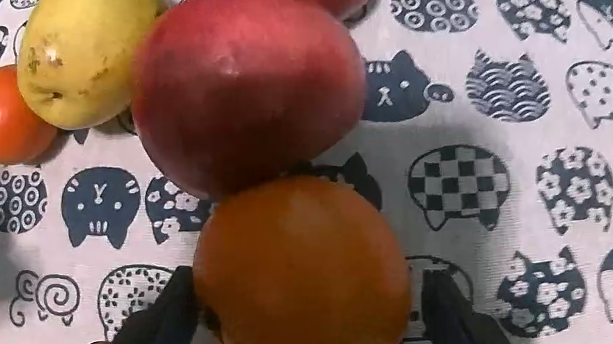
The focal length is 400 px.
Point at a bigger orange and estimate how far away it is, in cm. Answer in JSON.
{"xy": [300, 266], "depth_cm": 8.6}
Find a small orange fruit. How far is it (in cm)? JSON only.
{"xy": [11, 133], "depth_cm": 13.1}
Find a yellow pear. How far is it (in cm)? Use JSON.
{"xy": [86, 29], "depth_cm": 11.0}
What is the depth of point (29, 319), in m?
0.138
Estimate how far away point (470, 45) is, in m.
0.161
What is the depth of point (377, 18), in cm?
16.8
